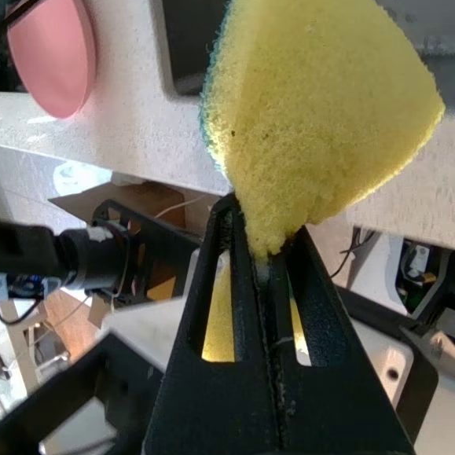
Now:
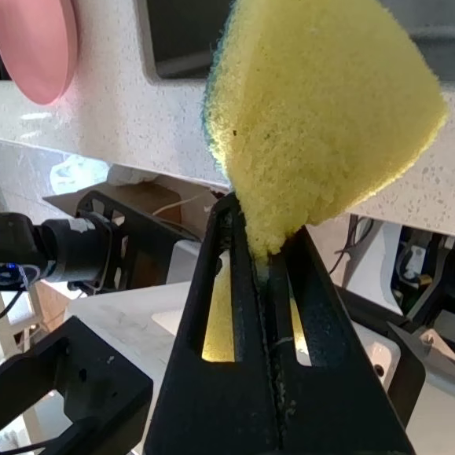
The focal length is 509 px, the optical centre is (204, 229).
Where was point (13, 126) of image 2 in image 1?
[28, 136]
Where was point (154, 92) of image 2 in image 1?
[173, 108]
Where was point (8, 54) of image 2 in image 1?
[26, 70]
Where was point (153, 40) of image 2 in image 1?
[171, 58]
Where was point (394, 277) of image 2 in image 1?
[398, 275]
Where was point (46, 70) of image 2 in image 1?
[65, 85]
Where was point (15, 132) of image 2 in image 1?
[29, 142]
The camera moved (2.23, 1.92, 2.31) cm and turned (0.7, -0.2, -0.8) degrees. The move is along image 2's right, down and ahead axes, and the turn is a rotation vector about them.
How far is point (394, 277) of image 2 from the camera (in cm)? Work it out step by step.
Match in image 1: (398, 275)
Lens distortion: small
With the camera's turn undone = (398, 275) rotated by (-0.7, 0.2, 0.8) degrees = (400, 284)
Disparity in y = 284 - 277 = 7 px, too small to triangulate
Depth ≈ 116.0 cm
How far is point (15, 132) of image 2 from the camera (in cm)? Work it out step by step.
Match in image 1: (29, 142)
Lens distortion: small
With the camera's turn undone = (29, 142) rotated by (-0.7, 0.2, 0.8) degrees = (33, 146)
Disparity in x = 33 - 15 = 18 px
Pixels from centre = 33 - 204 = -171 px
Depth = (focal length × move right - pixels from centre × move ahead) / disparity = (509 × 2.23 - (-171) × 2.31) / 18 = (1135.07 - (-395.01)) / 18 = 1530.08 / 18 = 85.0 cm
